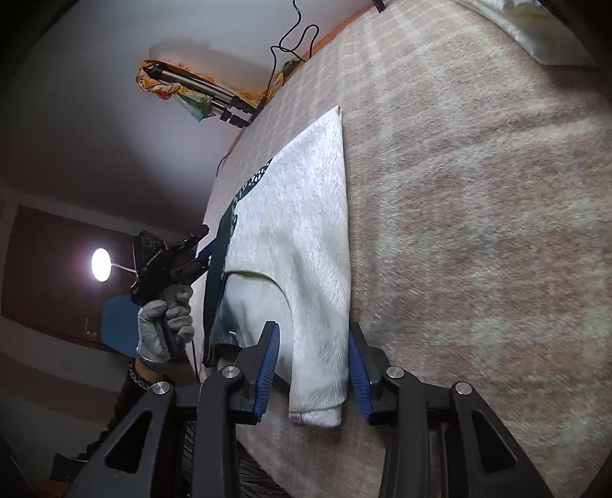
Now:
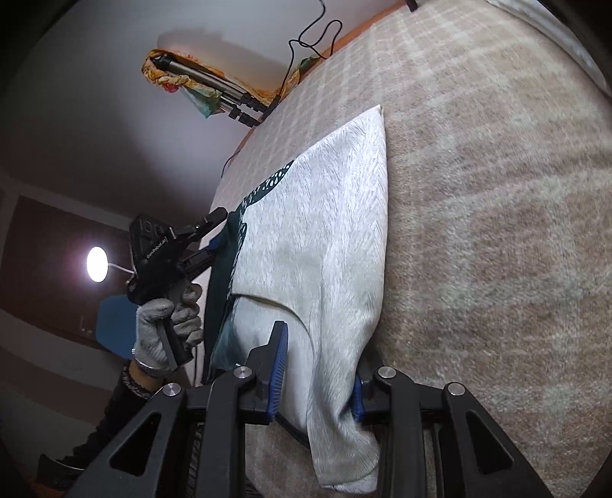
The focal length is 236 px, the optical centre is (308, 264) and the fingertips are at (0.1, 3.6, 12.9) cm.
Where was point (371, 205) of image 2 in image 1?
[334, 190]
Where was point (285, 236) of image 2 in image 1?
[265, 221]
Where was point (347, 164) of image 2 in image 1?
[312, 157]
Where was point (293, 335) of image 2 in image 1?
[271, 298]
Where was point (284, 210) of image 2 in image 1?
[265, 200]
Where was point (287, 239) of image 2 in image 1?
[267, 223]
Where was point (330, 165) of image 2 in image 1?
[299, 160]
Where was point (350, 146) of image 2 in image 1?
[314, 142]
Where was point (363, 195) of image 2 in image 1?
[328, 183]
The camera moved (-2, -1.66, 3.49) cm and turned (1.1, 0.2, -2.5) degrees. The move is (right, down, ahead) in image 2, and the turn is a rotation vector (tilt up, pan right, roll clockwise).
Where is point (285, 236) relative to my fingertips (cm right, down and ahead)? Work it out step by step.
Match in image 1: (265, 221)
Lens distortion: small
Without the rotation = (265, 221) rotated by (-1.1, -0.2, 2.5) degrees = (266, 224)
Shift in x = 266 - 285 = -19 px
Pixels from centre = 266 - 308 = -42 px
Depth = (focal length × move right - pixels from centre × move ahead) / shift = (236 × (-2) - (-42) × 3.49) / (-19) = (-472 - (-146.58)) / (-19) = -325.42 / (-19) = 17.1 cm
Right of the camera = (x - centre x) × depth / focal length = (285 - 308) × 17.1 / 236 = -1.7 cm
Down from the camera = (y - centre y) × depth / focal length = (236 - 264) × 17.1 / 236 = -2.0 cm
Offset = (right, down, depth) - fingertips = (-1.7, -2.0, 17.1) - (0.1, 3.6, 12.9) = (-1.8, -5.6, 4.2) cm
Would the fingertips close on that exact spot? no
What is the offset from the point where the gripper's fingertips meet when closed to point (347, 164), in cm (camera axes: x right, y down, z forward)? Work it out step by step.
Match in image 1: (312, 157)
Lens distortion: too large to triangulate
Depth ≈ 15.2 cm
Right of the camera ≈ 2.7 cm
Down from the camera ≈ -6.9 cm
Offset = (right, down, depth) - fingertips = (2.7, -6.9, 15.2) - (0.1, 3.6, 12.9) = (2.6, -10.5, 2.3) cm
Would the fingertips close on that exact spot? no
